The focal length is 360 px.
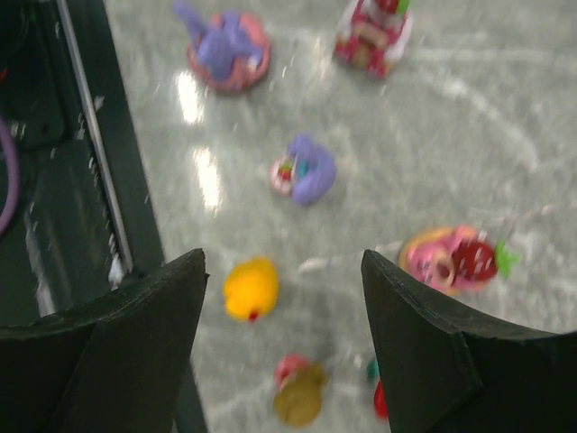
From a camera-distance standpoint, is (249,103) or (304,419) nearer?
(304,419)

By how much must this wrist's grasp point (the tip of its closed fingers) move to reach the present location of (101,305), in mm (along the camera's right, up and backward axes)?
(-43, -4, 62)

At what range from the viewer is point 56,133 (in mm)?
285

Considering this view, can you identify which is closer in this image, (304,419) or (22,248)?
(304,419)

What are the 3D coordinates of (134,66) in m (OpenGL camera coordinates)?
(-0.132, 0.122, -0.290)

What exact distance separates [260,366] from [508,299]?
211 mm

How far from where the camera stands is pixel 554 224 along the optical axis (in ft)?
0.930

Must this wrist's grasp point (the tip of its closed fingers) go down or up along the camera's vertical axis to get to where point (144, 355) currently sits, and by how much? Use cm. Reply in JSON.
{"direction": "down", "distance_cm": 1.7}

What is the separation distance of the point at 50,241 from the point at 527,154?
398mm

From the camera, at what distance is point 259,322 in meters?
0.291

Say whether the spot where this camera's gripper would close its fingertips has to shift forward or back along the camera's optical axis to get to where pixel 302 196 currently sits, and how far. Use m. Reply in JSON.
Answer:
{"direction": "forward", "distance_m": 0.064}

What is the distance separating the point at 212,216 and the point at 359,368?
174mm

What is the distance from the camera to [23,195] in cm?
29.0

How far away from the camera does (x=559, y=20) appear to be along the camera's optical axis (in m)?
0.280

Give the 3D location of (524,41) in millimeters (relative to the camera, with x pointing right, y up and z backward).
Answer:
(184, 139, -281)

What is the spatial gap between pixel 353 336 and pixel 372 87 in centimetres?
20.3

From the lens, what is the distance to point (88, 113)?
291 mm

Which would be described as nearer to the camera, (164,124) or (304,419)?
(304,419)

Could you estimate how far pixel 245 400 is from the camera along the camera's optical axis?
292mm

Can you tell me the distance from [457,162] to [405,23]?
11.3 cm

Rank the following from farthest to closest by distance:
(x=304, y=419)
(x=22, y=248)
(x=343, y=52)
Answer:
(x=22, y=248) → (x=343, y=52) → (x=304, y=419)

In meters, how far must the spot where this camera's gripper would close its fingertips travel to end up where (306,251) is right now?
0.141

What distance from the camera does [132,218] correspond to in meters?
0.294

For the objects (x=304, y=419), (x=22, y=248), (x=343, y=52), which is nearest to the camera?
(x=304, y=419)

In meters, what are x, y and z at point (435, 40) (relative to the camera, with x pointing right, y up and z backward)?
(0.113, 0.140, -0.283)

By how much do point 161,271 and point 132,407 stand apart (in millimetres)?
42

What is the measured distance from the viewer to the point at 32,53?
284 millimetres
